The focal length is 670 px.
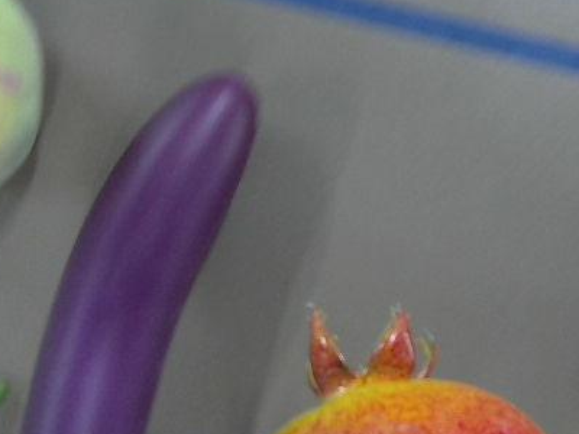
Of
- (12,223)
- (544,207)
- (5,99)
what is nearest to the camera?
(5,99)

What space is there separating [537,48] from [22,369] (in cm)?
22.6

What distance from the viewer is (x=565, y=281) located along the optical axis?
23.9cm

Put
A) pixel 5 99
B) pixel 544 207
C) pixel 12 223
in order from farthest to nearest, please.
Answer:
pixel 12 223, pixel 544 207, pixel 5 99

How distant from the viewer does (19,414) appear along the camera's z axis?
25.9 centimetres

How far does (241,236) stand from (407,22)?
103 mm

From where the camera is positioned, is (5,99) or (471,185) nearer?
(5,99)

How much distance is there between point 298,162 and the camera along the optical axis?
250mm

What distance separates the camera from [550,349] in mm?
239

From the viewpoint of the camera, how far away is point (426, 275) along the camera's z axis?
9.62 inches

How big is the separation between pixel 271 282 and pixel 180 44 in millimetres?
97

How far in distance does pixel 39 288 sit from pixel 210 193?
82 millimetres

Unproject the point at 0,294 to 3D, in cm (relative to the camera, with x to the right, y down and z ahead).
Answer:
(-10.7, 2.8, 26.1)

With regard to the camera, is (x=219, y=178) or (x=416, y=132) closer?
(x=219, y=178)

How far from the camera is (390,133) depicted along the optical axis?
0.247 meters

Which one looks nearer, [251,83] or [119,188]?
[119,188]

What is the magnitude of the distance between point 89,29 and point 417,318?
0.546ft

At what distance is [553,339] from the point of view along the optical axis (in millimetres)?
239

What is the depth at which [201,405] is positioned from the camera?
251 mm

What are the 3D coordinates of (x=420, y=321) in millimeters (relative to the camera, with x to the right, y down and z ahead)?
(48, 38, 244)

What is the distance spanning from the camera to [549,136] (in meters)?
0.241

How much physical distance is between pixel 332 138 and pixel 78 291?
4.01 inches

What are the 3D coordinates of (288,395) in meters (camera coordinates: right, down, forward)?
(0.000, 0.064, 0.248)
